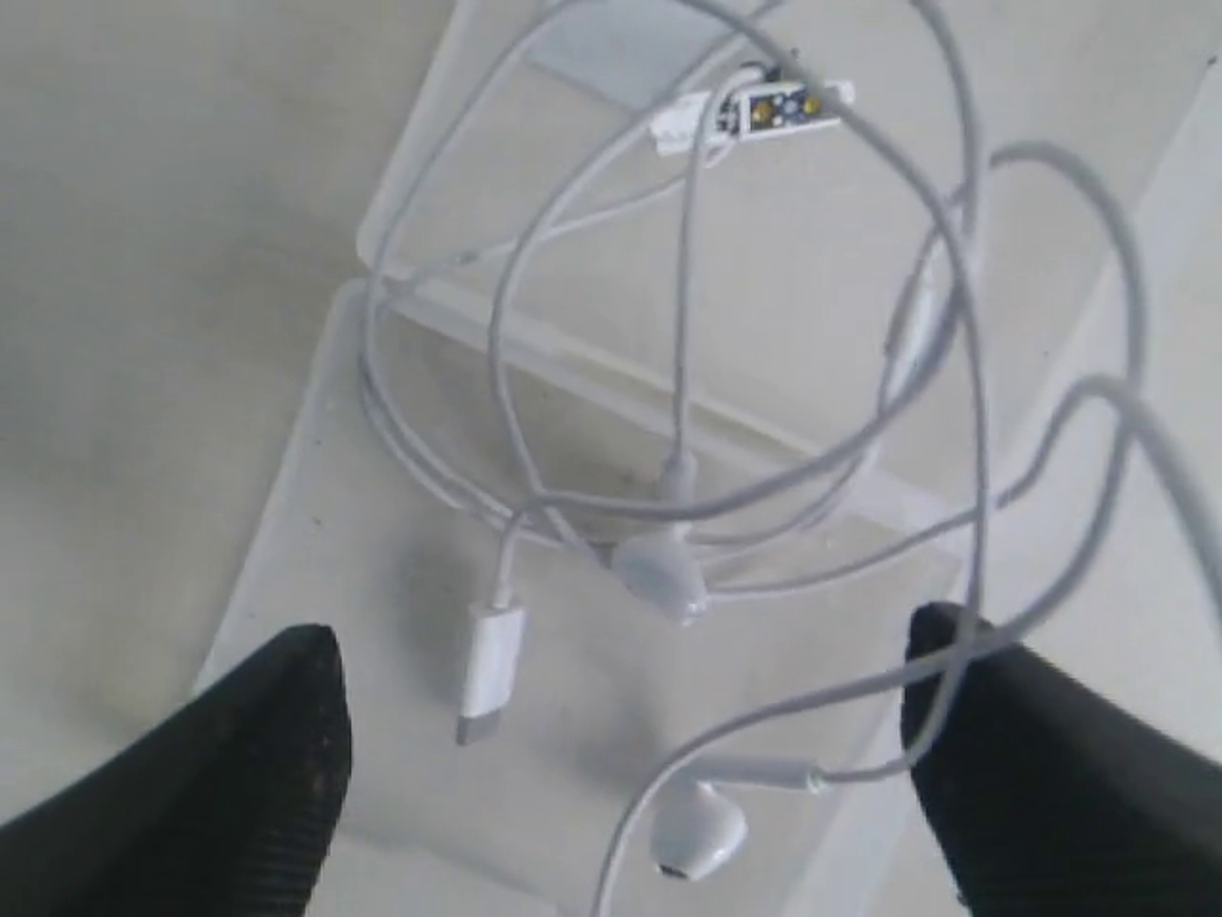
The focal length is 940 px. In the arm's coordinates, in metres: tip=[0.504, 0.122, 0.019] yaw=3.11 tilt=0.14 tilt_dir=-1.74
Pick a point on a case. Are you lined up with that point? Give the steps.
Case: pixel (308, 574)
Going straight down, the gripper lands at: (609, 576)
Error right in the image: about -0.050 m
Error up in the image: about -0.001 m
Image right, in the arm's axes = (cos(yaw), sin(yaw)) = (cos(3.11), sin(3.11)) = (-1.000, 0.032)
Image up, in the arm's axes = (-sin(yaw), cos(yaw)) = (-0.032, -1.000)
Move = error right * image right + error up * image up = -0.050 * (-1.000, 0.032) + (-0.001) * (-0.032, -1.000) = (0.050, -0.001) m
Target = tip + move = (0.504, 0.122) + (0.050, -0.001) = (0.554, 0.121) m
Distance to move = sqrt(0.050^2 + (-0.001)^2) = 0.050 m
Lined up (within 0.02 m)? 0.050 >= 0.02, so no
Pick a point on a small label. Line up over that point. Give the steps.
Small label: pixel (764, 113)
Going straight down, the gripper lands at: (609, 576)
Error right in the image: about 0.022 m
Error up in the image: about 0.075 m
Image right, in the arm's axes = (cos(yaw), sin(yaw)) = (cos(3.11), sin(3.11)) = (-1.000, 0.032)
Image up, in the arm's axes = (-sin(yaw), cos(yaw)) = (-0.032, -1.000)
Move = error right * image right + error up * image up = 0.022 * (-1.000, 0.032) + 0.075 * (-0.032, -1.000) = (-0.024, -0.074) m
Target = tip + move = (0.504, 0.122) + (-0.024, -0.074) = (0.480, 0.048) m
Distance to move = sqrt((-0.024)^2 + (-0.074)^2) = 0.078 m
Lined up to begin with (within 0.02 m)? 0.078 >= 0.02, so no
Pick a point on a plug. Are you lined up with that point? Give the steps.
Plug: pixel (487, 673)
Going straight down, the gripper lands at: (609, 576)
Error right in the image: about -0.019 m
Error up in the image: about -0.018 m
Image right, in the arm's axes = (cos(yaw), sin(yaw)) = (cos(3.11), sin(3.11)) = (-1.000, 0.032)
Image up, in the arm's axes = (-sin(yaw), cos(yaw)) = (-0.032, -1.000)
Move = error right * image right + error up * image up = -0.019 * (-1.000, 0.032) + (-0.018) * (-0.032, -1.000) = (0.020, 0.017) m
Target = tip + move = (0.504, 0.122) + (0.020, 0.017) = (0.524, 0.139) m
Distance to move = sqrt(0.020^2 + 0.017^2) = 0.026 m
Lined up (within 0.02 m)? 0.026 >= 0.02, so no
